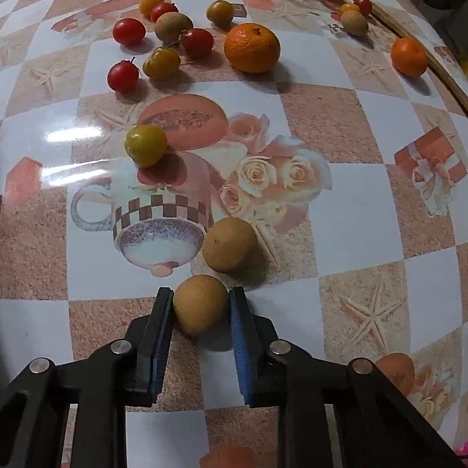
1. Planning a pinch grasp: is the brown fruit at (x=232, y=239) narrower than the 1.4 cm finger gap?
Nope.
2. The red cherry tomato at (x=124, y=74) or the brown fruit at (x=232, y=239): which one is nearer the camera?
The brown fruit.
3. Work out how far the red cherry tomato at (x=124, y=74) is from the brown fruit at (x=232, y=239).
Approximately 11.7 cm.
